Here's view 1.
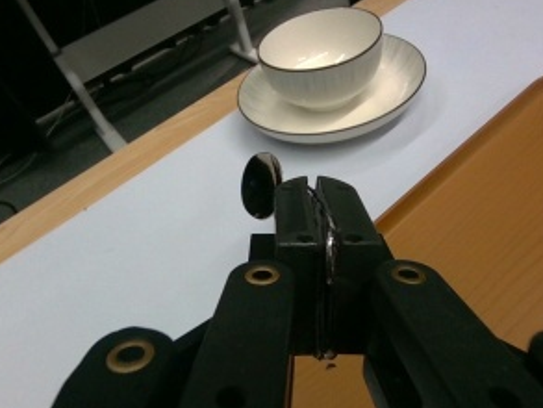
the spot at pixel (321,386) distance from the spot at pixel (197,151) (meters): 0.266
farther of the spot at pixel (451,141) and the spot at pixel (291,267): spot at pixel (451,141)
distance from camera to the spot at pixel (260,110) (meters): 0.404
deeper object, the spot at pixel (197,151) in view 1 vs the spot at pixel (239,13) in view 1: spot at pixel (239,13) in view 1
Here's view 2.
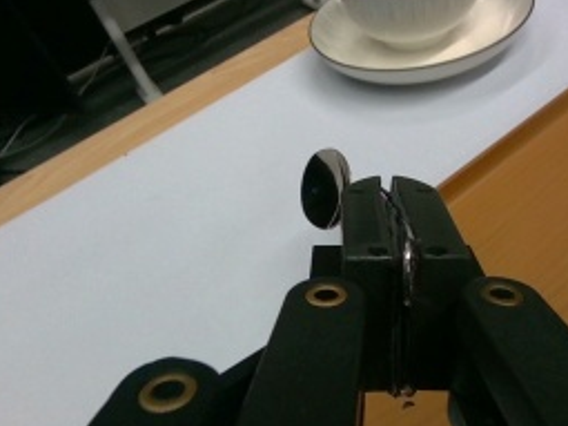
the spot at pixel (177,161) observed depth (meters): 0.392
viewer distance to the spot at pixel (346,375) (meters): 0.059
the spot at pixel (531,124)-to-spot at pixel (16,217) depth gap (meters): 0.116
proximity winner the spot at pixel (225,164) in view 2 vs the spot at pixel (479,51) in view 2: spot at pixel (479,51) in view 2
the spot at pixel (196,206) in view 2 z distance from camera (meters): 0.349
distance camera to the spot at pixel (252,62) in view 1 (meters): 1.908
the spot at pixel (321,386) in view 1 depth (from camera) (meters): 0.226
